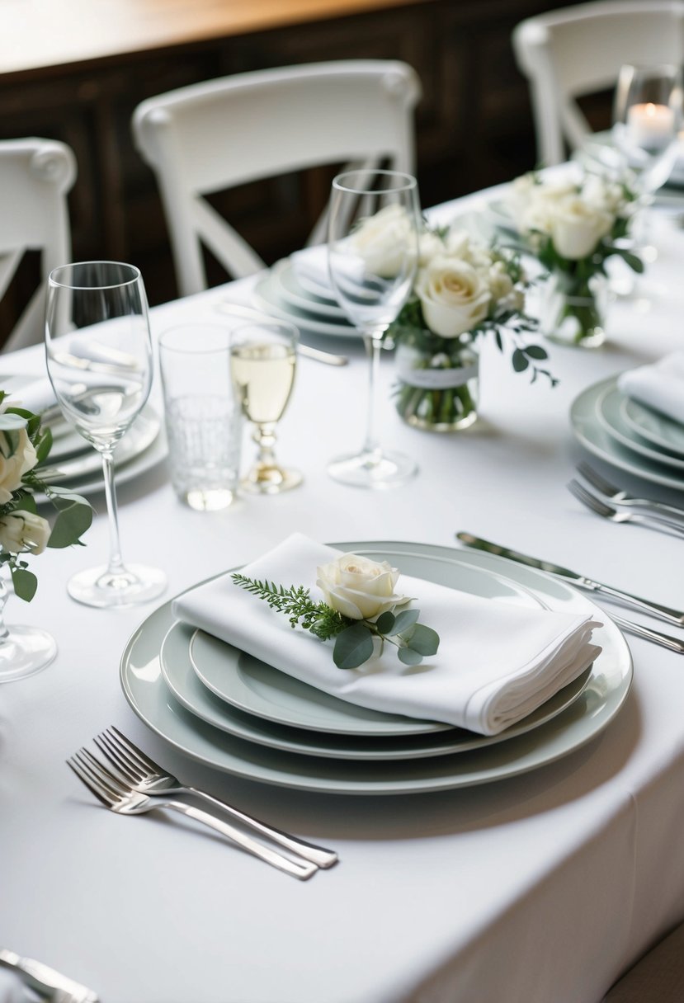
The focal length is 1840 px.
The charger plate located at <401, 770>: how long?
28.3 cm.
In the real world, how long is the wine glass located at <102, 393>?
22.3 cm.
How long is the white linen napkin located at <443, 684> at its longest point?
24.0 cm.
